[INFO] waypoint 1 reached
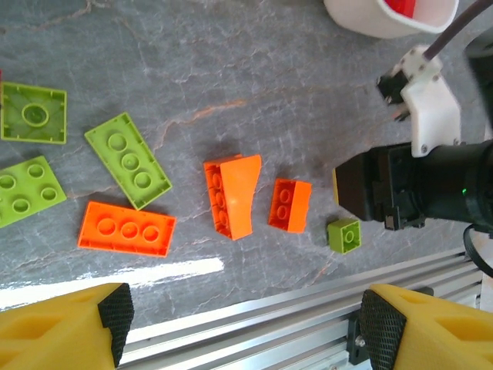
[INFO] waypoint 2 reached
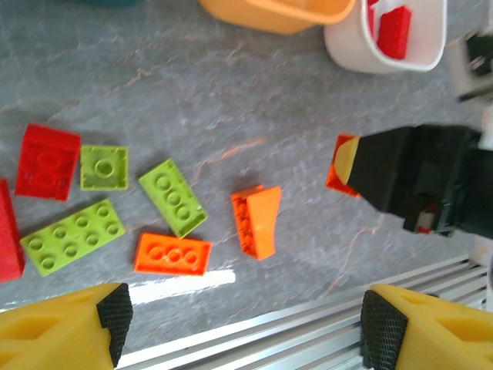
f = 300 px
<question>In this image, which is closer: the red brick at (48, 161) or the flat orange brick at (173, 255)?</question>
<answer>red brick</answer>
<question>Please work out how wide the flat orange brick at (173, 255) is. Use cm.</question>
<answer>3.3</answer>
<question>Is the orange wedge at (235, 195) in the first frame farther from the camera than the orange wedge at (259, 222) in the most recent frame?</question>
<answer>No</answer>
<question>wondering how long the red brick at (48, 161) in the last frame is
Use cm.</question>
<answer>5.0</answer>
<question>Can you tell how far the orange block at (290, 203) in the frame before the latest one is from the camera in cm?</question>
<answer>27.9</answer>
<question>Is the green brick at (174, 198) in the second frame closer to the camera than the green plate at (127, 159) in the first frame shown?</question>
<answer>No</answer>
